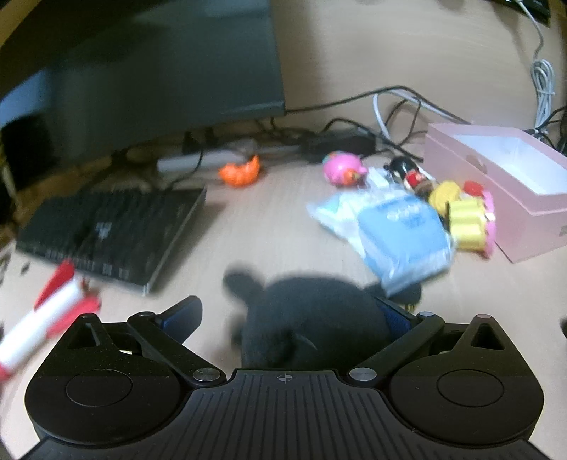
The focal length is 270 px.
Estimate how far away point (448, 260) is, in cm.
16.8
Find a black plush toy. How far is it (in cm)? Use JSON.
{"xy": [302, 323], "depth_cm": 9.9}
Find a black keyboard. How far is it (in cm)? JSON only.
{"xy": [121, 235], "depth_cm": 22.9}
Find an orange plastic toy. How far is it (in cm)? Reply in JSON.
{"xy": [245, 174], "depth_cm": 34.0}
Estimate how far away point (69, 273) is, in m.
0.186
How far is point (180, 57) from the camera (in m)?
0.264
